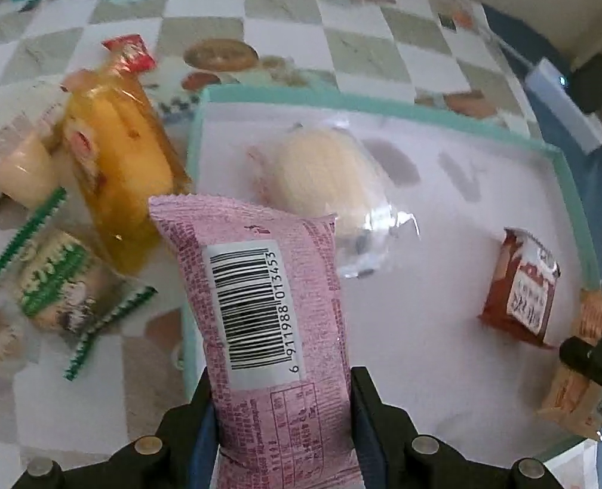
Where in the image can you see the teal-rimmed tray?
(577, 208)

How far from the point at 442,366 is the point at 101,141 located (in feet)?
0.703

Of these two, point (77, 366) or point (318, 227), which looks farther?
point (77, 366)

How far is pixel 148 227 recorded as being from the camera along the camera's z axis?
0.164m

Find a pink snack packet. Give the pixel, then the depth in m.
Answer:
[266, 327], 0.091 m

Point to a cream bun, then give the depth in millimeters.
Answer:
(21, 166), 145 millimeters

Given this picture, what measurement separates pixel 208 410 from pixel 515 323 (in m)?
0.182

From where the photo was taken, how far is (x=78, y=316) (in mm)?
144

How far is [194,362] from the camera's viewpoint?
145 mm

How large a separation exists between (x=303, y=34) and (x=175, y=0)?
11.6cm

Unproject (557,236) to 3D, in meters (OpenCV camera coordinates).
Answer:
(0.217, -0.013, 0.256)

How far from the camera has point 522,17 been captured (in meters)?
0.401

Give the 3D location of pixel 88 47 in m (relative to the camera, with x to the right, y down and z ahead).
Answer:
(-0.159, -0.158, 0.219)

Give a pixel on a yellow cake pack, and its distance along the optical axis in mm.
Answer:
(123, 154), 147 mm

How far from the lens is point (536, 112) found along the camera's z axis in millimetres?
315

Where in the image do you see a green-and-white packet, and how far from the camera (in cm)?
(69, 279), 14.7 cm

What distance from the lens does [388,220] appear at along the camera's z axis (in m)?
0.180

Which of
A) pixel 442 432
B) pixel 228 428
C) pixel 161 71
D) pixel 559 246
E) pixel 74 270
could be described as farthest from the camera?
pixel 559 246

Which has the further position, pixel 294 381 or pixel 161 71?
pixel 161 71

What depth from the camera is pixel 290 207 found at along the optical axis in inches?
6.75

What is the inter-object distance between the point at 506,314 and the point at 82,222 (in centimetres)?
24.5

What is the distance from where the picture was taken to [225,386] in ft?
0.293

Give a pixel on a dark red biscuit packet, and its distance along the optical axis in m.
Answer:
(523, 291), 0.194 m
